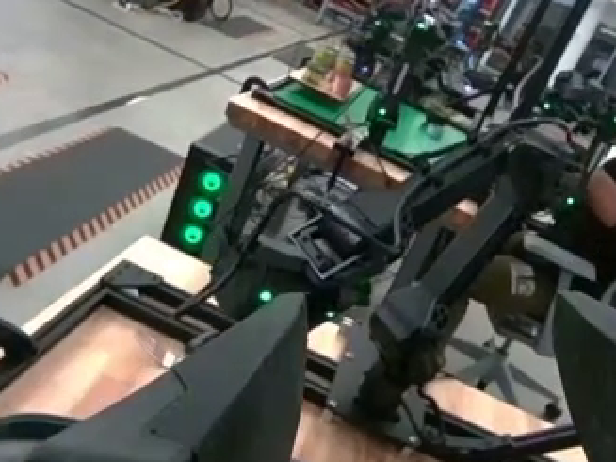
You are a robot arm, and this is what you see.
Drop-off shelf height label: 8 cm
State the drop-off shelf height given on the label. The drop-off shelf height is 8 cm.
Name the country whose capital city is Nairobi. Nairobi is the capital city of Kenya.
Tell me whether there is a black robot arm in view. Yes, there is a black robot arm in view.
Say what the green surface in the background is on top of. The green surface is on top of a wooden table.
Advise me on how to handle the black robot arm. Keep clear of its moving joints.
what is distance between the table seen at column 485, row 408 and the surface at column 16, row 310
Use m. 1.64m
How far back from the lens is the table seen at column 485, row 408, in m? 0.88m
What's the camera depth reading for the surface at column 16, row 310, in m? 2.04m
